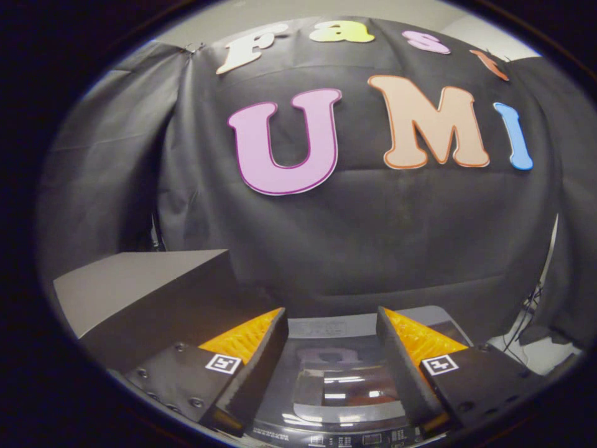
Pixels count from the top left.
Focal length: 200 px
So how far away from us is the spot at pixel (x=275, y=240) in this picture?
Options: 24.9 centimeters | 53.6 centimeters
53.6 centimeters
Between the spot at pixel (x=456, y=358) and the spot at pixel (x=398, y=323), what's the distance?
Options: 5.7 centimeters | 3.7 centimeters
5.7 centimeters
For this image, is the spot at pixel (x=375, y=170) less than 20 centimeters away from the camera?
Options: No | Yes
No
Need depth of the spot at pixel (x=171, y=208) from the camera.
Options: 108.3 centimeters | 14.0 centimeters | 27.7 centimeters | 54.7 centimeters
54.7 centimeters
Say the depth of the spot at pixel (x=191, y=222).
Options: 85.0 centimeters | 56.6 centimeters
56.6 centimeters
